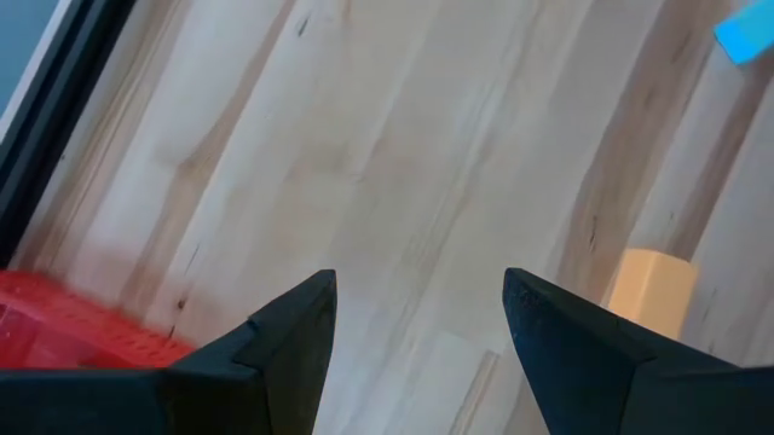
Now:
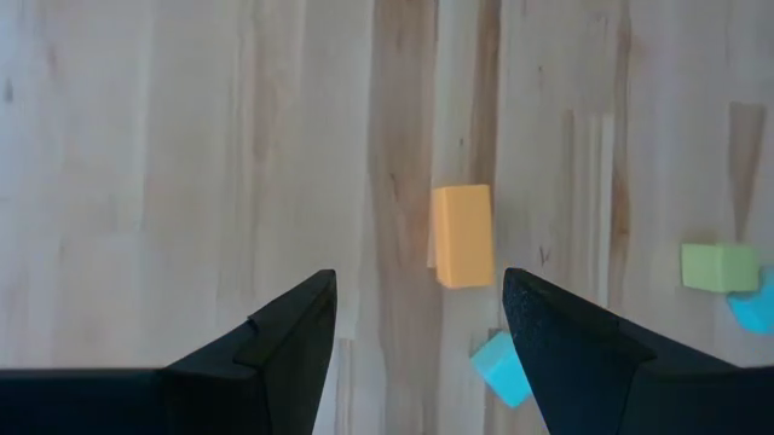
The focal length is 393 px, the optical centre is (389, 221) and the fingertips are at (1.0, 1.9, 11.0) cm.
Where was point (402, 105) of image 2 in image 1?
[629, 158]
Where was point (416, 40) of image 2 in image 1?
[665, 104]
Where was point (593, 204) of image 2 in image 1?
out of view
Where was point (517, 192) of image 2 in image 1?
[708, 284]
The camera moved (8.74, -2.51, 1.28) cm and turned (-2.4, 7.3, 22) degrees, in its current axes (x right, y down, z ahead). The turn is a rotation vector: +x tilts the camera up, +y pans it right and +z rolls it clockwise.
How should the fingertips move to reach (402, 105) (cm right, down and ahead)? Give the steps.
Match in image 1: (629, 158)
Lens distortion: small
Without the rotation = (629, 158) rotated by (2.4, -7.3, -22) degrees = (527, 73)
Disparity in x = 527 - 402 = 125 px
Pixels from centre = 527 - 389 = 138 px
Depth = (focal length * move right - pixels from centre * move ahead) / disparity = (393 * 8.74 - 138 * 1.28) / 125 = (3434.82 - 176.64) / 125 = 3258.18 / 125 = 26.1 cm
Right of the camera = (x - centre x) * depth / focal length = (402 - 389) * 26.1 / 393 = 0.9 cm
Down from the camera = (y - centre y) * depth / focal length = (105 - 221) * 26.1 / 393 = -7.7 cm
Offset = (right, down, depth) - fingertips = (0.9, -7.7, 26.1) - (1.0, 1.9, 11.0) = (-0.1, -9.6, 15.1) cm
If I closed now, would that point be between the fingertips? no
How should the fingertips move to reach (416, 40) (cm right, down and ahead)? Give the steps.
Match in image 1: (665, 104)
Lens distortion: small
Without the rotation = (665, 104) rotated by (2.4, -7.3, -22) degrees = (539, 13)
Disparity in x = 539 - 416 = 123 px
Pixels from centre = 539 - 389 = 150 px
Depth = (focal length * move right - pixels from centre * move ahead) / disparity = (393 * 8.74 - 150 * 1.28) / 123 = (3434.82 - 192) / 123 = 3242.82 / 123 = 26.4 cm
Right of the camera = (x - centre x) * depth / focal length = (416 - 389) * 26.4 / 393 = 1.8 cm
Down from the camera = (y - centre y) * depth / focal length = (40 - 221) * 26.4 / 393 = -12.2 cm
Offset = (right, down, depth) - fingertips = (1.8, -12.2, 26.4) - (1.0, 1.9, 11.0) = (0.8, -14.1, 15.4) cm
If I closed now, would that point be between the fingertips? no
